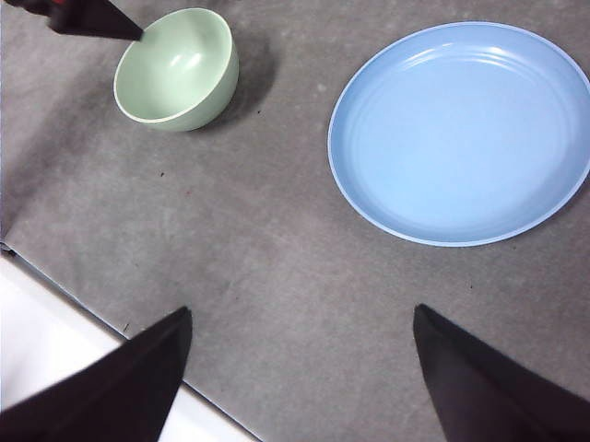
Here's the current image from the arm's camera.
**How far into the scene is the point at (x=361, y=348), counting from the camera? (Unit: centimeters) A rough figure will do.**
32 centimeters

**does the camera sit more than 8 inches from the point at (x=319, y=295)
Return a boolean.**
True

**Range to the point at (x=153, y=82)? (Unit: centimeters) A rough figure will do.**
46 centimeters

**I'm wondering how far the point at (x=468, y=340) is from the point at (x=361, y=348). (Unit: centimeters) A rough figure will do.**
23 centimeters

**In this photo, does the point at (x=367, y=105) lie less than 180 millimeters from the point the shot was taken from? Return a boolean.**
False

